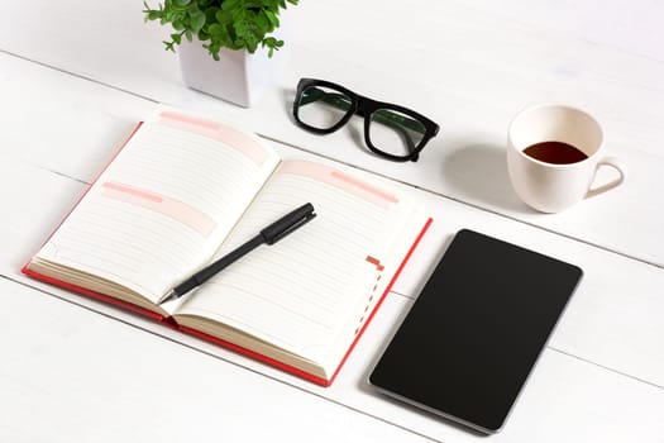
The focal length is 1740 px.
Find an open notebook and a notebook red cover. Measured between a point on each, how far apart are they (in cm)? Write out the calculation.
Open notebook: pixel (216, 214), depth ≈ 140.1 cm
Notebook red cover: pixel (204, 336), depth ≈ 135.2 cm
Offset in the image plane ≈ 9.5 cm
Depth offset = 140.1 − 135.2 = 4.9 cm
Distance = √(offset in the image plane² + depth offset²) = √(9.5² + 4.9²) = 10.7 cm
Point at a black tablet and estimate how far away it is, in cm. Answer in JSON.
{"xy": [476, 330], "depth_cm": 134.3}
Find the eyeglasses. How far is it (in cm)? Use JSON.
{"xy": [377, 115], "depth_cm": 151.3}
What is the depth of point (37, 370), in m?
1.341
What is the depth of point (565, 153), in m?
1.431
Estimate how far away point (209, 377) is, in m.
1.333
